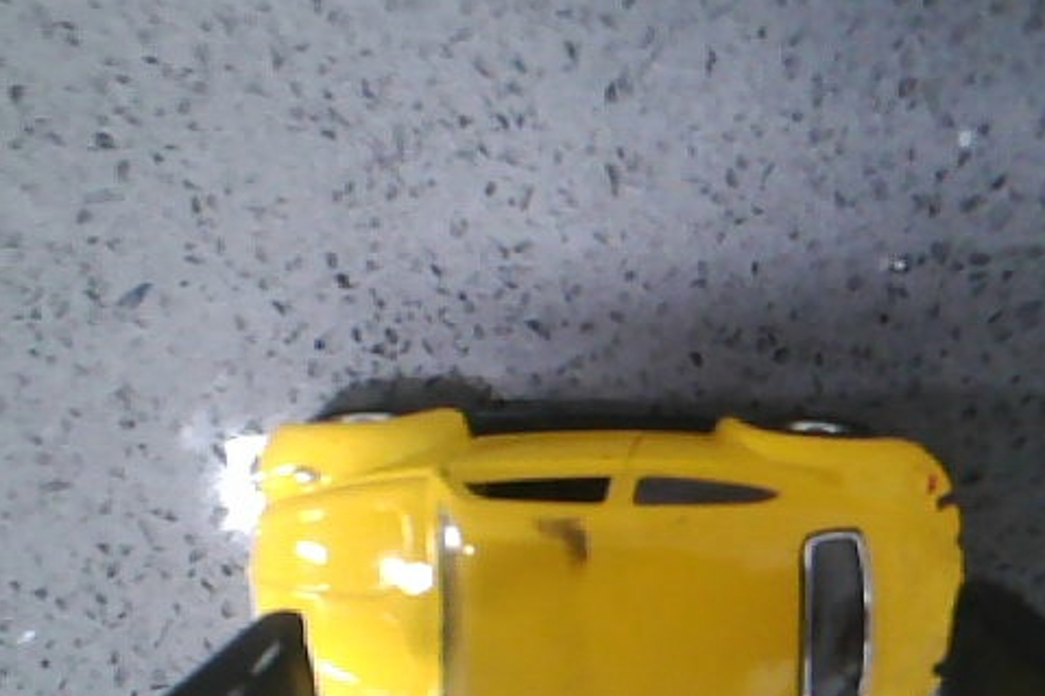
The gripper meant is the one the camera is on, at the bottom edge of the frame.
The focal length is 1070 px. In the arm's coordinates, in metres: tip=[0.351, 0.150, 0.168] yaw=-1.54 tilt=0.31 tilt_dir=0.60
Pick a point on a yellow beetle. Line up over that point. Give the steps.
Yellow beetle: pixel (731, 590)
Where the gripper would land: (669, 630)
Offset right in the image ≈ 0.007 m
Offset up in the image ≈ 0.005 m
Image right, in the arm's axes = (cos(yaw), sin(yaw)) = (cos(-1.54), sin(-1.54)) = (0.031, -1.000)
Image up, in the arm's axes = (-sin(yaw), cos(yaw)) = (1.000, 0.031)
Move = offset right × image right + offset up × image up = 0.007 × (0.031, -1.000) + 0.005 × (1.000, 0.031) = (0.005, -0.007) m
Target = tip + move = (0.351, 0.150) + (0.005, -0.007) = (0.356, 0.143) m
Distance to move = √(0.005² + (-0.007)²) = 0.009 m
Already lined up (within 0.02 m)? 0.009 < 0.02, so yes
